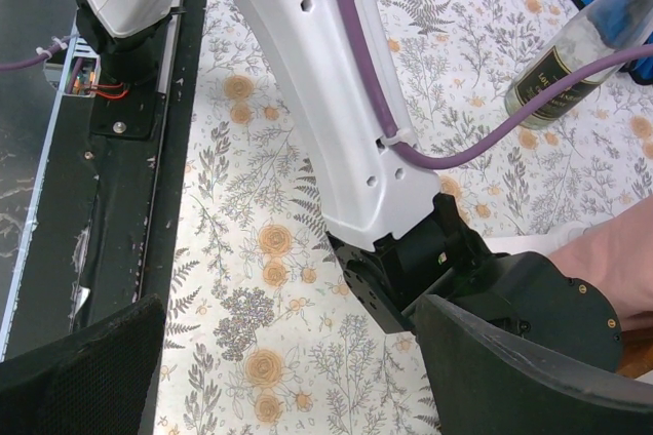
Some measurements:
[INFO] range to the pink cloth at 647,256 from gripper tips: 37.6 cm
